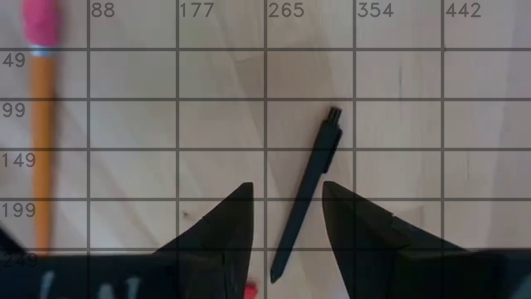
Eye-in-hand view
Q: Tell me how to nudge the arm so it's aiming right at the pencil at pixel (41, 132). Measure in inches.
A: 5.5 inches left; 0.4 inches up
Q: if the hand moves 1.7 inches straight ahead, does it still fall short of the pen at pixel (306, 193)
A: Yep
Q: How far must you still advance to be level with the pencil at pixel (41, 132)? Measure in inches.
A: 2.0 inches
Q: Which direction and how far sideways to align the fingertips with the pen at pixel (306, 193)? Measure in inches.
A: 0.6 inches right
